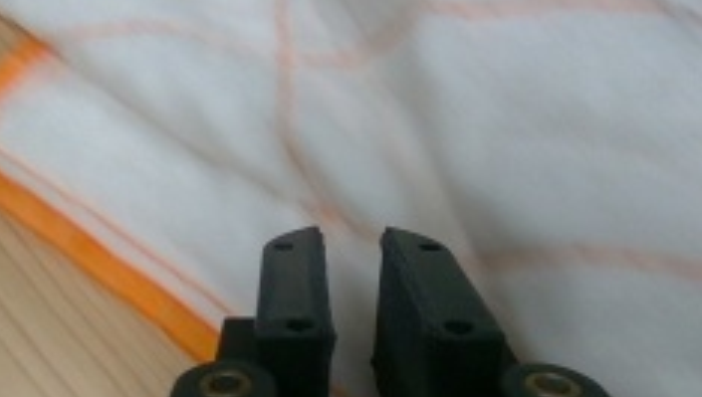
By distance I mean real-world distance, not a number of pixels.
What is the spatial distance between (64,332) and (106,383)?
14 millimetres

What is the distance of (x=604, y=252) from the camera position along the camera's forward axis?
12.3 cm

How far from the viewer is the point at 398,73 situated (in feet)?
0.49

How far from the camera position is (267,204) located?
0.13 metres

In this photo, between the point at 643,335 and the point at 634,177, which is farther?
the point at 634,177

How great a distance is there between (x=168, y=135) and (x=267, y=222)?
34mm

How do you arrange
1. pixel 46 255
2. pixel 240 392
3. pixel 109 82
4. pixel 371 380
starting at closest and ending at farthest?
pixel 240 392 < pixel 371 380 < pixel 46 255 < pixel 109 82

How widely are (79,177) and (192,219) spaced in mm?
28

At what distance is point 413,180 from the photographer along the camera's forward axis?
13.1 cm

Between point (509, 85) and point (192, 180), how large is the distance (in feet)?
0.23

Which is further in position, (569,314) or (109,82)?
(109,82)

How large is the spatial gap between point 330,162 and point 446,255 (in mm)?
50

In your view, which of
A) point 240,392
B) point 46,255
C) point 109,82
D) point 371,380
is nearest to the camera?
point 240,392

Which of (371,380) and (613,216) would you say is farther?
(613,216)

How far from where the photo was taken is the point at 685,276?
0.12 meters

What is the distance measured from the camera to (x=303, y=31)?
0.524 ft

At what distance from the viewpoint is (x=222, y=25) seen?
16.0 cm

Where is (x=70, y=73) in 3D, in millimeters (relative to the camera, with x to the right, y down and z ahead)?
(-68, -30, 153)

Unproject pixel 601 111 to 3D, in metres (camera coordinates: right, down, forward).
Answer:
(0.051, -0.018, 0.142)

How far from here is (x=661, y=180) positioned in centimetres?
13.4

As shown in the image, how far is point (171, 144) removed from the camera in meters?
0.14

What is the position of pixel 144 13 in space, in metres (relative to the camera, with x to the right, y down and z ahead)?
(-0.052, -0.046, 0.162)

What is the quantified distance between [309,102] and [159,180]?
0.04 metres
